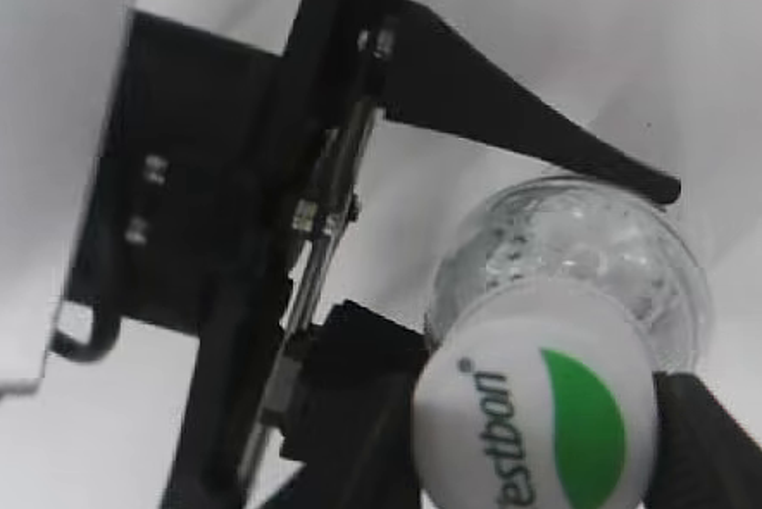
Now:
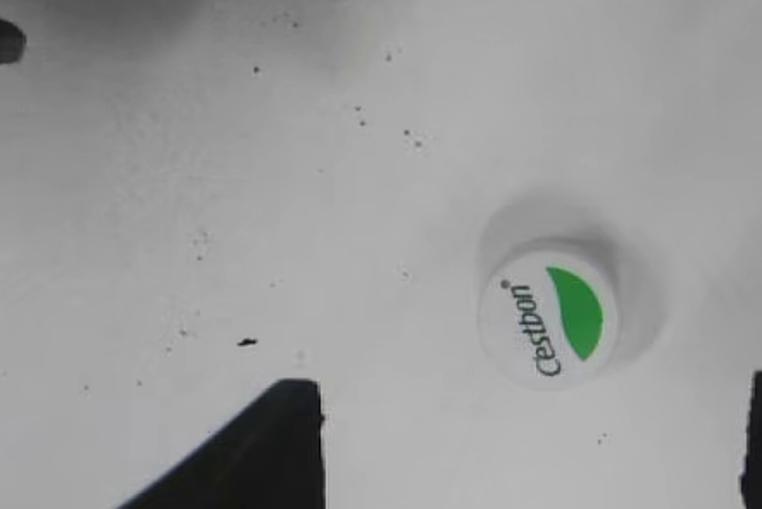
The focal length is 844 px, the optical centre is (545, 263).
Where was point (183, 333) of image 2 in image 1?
out of view
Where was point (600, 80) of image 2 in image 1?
out of view
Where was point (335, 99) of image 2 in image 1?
hidden
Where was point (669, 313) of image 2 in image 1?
out of view
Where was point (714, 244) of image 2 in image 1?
out of view
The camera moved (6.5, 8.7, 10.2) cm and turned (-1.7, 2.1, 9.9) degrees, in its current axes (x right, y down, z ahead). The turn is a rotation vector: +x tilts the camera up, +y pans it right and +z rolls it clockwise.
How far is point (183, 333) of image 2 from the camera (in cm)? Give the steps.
Match in image 1: out of view, so can't triangulate
Estimated depth ≈ 19.4 cm
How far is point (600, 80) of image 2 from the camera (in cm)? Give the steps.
Match in image 1: out of view, so can't triangulate
Estimated depth ≈ 17.9 cm
